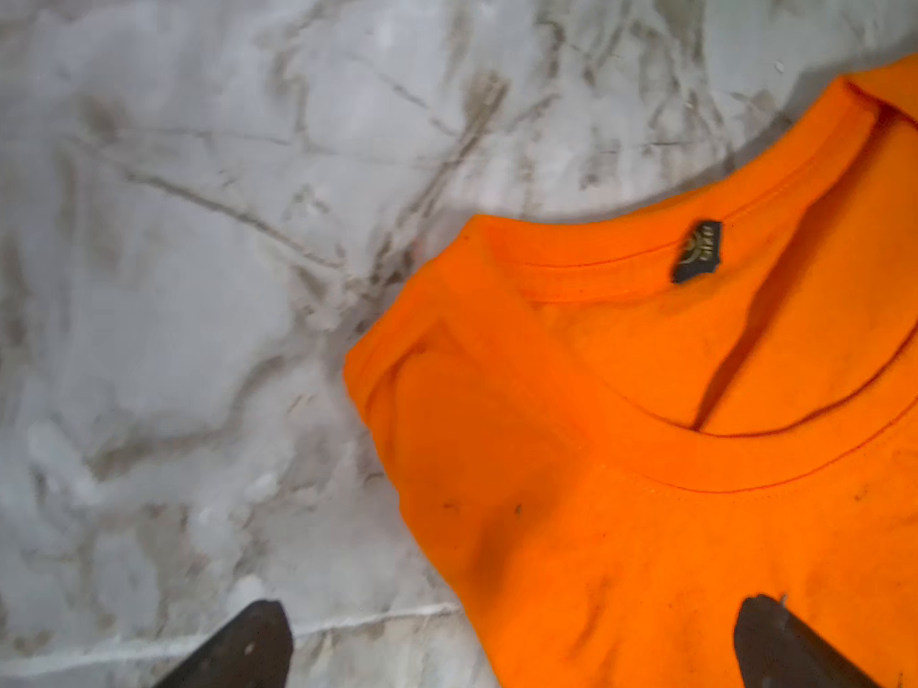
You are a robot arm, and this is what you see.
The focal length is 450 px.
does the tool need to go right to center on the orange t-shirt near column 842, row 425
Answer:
Yes
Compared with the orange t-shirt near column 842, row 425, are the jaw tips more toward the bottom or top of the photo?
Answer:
The jaw tips are nearer the bottom of the photo than the orange t-shirt near column 842, row 425.
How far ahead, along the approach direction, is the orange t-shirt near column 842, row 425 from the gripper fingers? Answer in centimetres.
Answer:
I'd say 6.7 centimetres.
